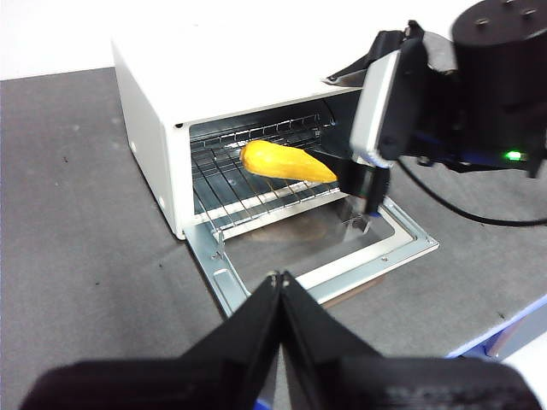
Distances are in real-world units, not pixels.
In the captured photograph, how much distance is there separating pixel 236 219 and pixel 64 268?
0.213m

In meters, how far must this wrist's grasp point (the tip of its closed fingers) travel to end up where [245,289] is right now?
0.320

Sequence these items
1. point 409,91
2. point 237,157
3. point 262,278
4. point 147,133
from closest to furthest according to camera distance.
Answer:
1. point 409,91
2. point 147,133
3. point 262,278
4. point 237,157

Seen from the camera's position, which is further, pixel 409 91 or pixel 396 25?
pixel 396 25

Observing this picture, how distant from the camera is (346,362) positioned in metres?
0.056

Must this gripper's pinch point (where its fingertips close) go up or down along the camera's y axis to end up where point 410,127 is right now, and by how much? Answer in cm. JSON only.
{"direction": "up", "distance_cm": 8.5}

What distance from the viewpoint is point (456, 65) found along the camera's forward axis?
249mm

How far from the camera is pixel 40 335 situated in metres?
0.408

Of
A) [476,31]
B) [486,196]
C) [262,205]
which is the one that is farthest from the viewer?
[486,196]

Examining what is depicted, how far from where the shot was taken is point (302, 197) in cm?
56.1

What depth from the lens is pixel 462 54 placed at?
23.6cm

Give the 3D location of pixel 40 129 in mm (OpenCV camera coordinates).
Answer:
(-392, -125, 639)

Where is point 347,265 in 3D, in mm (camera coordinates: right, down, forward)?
(81, 72, 469)

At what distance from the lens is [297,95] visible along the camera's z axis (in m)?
0.413

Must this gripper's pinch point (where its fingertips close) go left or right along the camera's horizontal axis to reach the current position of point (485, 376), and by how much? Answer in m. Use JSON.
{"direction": "right", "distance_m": 0.027}

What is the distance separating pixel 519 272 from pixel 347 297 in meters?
0.259

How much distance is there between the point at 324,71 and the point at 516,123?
25.6 cm

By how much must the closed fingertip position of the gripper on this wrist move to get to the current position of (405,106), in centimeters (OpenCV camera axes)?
(8.6, -9.9, 14.7)

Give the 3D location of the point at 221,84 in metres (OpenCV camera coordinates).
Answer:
(-0.061, -0.128, 0.410)

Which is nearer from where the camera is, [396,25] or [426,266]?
[426,266]

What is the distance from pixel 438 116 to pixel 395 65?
0.052 meters

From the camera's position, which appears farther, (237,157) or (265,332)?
(237,157)

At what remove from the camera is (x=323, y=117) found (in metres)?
0.658

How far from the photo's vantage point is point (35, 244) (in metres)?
0.485

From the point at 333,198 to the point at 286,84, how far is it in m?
0.224

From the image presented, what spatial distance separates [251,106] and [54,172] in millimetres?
360

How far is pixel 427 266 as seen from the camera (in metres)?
0.538
